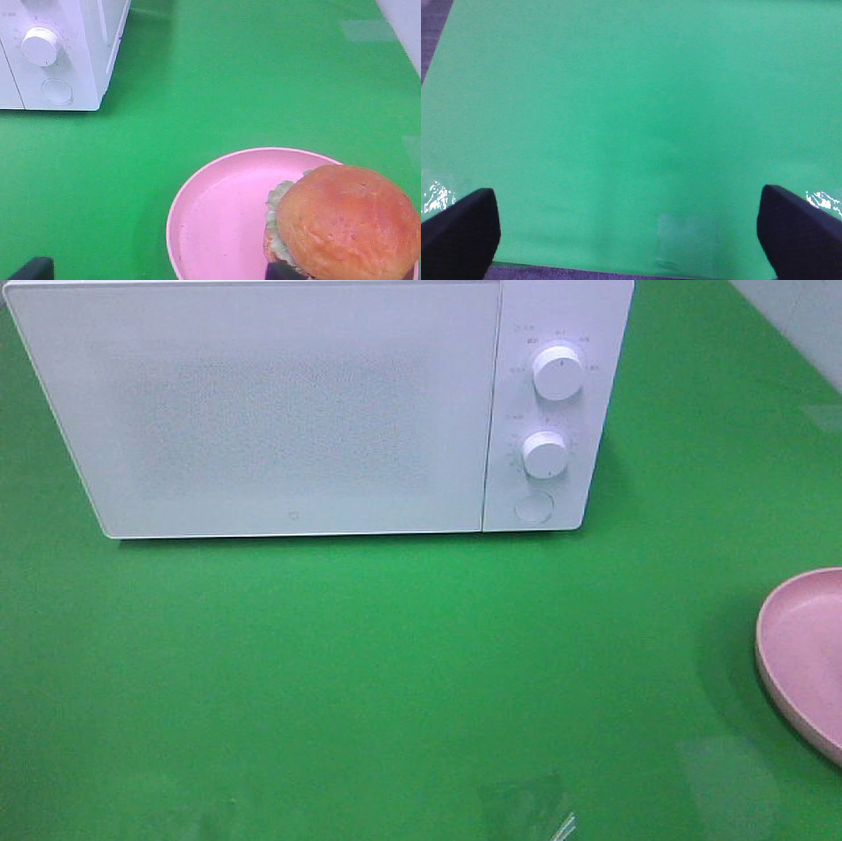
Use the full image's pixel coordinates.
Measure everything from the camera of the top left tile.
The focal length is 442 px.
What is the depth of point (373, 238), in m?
0.302
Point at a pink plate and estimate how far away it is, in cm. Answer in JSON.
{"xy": [220, 240], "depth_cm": 40.9}
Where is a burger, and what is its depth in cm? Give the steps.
Position in the image: (344, 231)
Edges: (277, 187), (408, 272)
Size in the image = sqrt((408 - 277)**2 + (272 - 187)**2) = 156 px
Physical size ~ 11.5 cm
Depth = focal length * physical size / size in the image = 442 * 11.5 / 156 = 32.6 cm
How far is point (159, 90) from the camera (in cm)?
56.7
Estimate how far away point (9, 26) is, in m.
0.449
